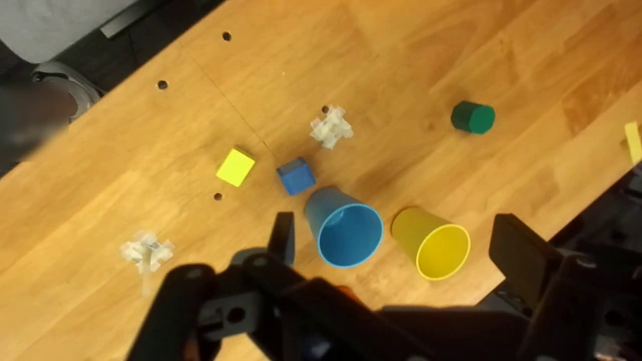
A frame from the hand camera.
**Would the yellow cup at pixel <431, 252> go between two walls 0.2 m apart?**
Yes

